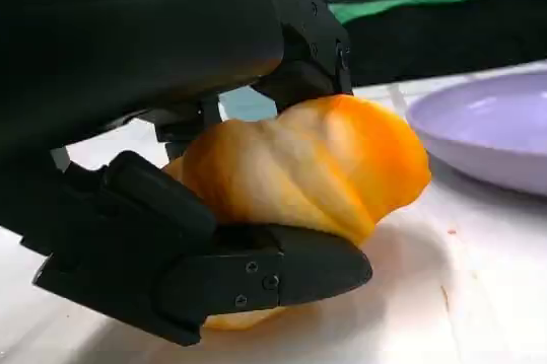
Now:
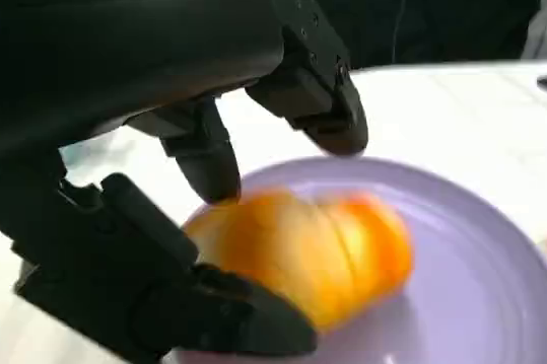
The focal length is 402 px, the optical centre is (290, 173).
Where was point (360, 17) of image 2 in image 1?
[528, 41]
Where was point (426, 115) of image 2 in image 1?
out of view
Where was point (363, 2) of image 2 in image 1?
[530, 25]
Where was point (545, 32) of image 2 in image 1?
out of view
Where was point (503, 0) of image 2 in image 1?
out of view
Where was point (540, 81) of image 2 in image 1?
out of view
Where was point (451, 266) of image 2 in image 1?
out of view
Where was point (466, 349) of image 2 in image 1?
out of view
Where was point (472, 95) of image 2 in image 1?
out of view
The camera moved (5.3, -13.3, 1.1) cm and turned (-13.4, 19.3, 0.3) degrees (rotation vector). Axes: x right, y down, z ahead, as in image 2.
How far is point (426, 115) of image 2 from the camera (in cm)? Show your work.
In image 1: out of view, so can't triangulate
Depth ≈ 39.6 cm
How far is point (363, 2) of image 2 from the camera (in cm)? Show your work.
In image 1: (530, 25)
Lens distortion: small
Without the rotation = (530, 25) rotated by (13.4, -19.3, -0.3) degrees = (387, -66)
Disparity in y = -66 - 2 = -68 px
Pixels from centre = -66 - 173 = -239 px
Depth = (focal length × move down - pixels from centre × move ahead) / disparity = (402 × (-13.3) - (-239) × 1.1) / (-68) = (-5346.6 - (-262.9)) / (-68) = -5083.7 / (-68) = 74.8 cm
